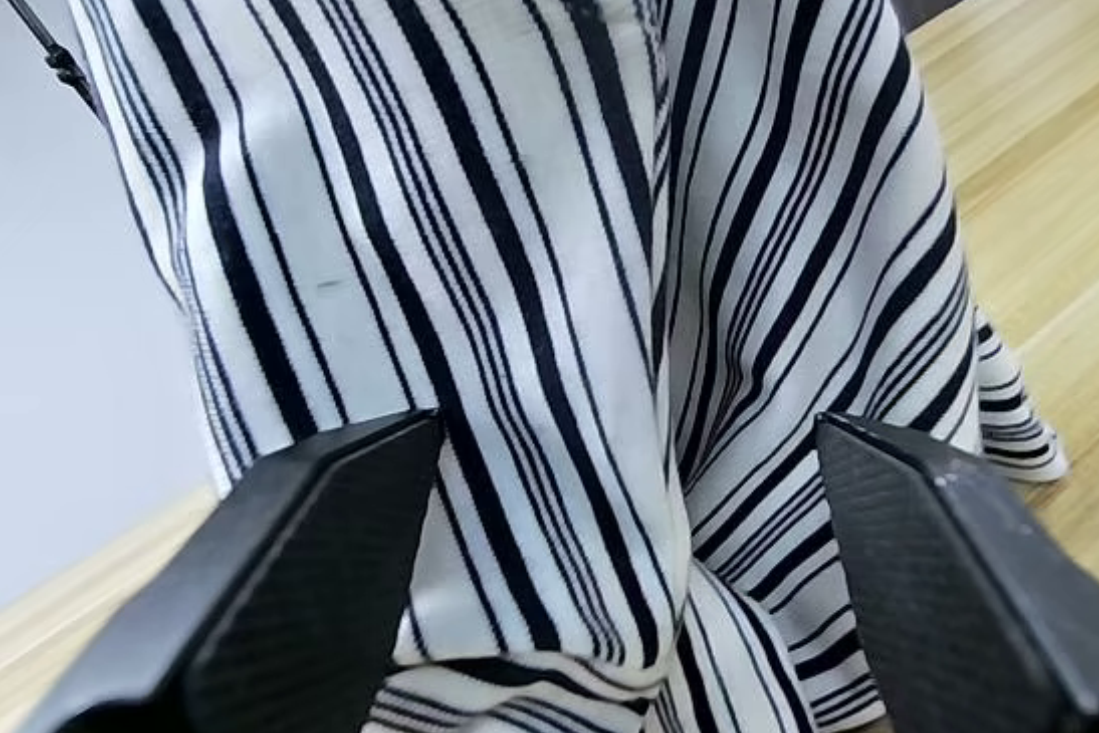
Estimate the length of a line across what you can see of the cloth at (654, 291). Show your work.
Real span ≈ 13.7 cm
Endpoints: (207, 435), (951, 197)
Apparent span = √((951 − 207)² + (435 − 197)²) = 781 px
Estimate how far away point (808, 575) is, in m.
0.126
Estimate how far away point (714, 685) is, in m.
0.110
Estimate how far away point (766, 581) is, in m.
0.127
